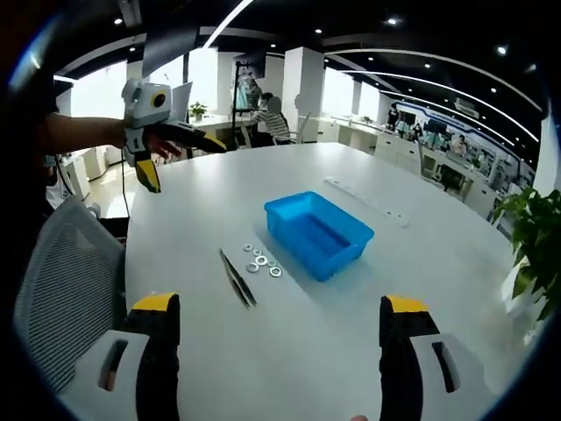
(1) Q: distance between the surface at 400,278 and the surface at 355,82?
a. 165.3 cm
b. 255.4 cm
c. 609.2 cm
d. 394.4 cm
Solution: c.
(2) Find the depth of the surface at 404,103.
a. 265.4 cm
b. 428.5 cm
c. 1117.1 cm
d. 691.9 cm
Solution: b.
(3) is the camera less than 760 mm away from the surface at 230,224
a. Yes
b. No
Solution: a.
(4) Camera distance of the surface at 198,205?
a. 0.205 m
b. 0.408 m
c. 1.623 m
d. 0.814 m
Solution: b.
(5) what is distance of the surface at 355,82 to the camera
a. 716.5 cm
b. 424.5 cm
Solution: b.
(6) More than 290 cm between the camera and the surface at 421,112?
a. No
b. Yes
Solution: b.
